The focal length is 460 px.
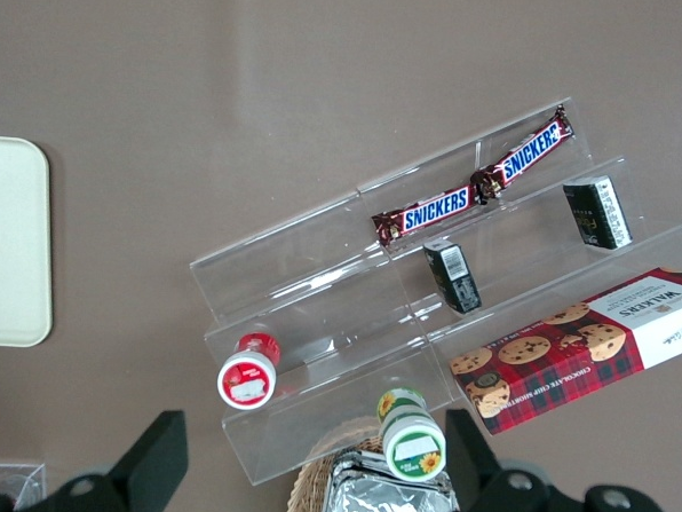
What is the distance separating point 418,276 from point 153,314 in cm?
34.4

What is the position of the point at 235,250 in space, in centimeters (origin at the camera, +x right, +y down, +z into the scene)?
(-13.3, -0.7, 57.5)

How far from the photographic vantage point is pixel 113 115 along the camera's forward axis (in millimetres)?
559

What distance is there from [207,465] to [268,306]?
9.31 inches

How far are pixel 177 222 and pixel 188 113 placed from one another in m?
0.134

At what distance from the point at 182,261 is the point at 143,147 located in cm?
14.7

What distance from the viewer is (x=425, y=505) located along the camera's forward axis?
53.8 centimetres

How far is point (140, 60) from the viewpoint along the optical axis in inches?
21.74

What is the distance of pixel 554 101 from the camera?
0.573 metres

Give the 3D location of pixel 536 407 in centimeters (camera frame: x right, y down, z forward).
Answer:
(16.1, 12.5, 37.4)

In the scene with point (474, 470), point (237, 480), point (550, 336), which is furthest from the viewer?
point (237, 480)

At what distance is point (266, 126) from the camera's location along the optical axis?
1.851 feet

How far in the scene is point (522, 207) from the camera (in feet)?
1.928

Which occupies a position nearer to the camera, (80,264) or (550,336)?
(550,336)

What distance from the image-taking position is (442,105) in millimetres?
569

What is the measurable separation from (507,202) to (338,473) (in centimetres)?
38.1

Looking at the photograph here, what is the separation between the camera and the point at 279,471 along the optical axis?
45.9cm

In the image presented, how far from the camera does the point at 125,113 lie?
21.99 inches

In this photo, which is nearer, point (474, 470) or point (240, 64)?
point (474, 470)

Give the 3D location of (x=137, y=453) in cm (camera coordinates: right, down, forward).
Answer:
(-5.1, 5.0, 11.7)

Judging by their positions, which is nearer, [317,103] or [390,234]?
[390,234]

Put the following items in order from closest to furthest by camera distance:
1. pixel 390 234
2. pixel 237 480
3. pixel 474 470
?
1. pixel 474 470
2. pixel 390 234
3. pixel 237 480

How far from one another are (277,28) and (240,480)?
585 mm
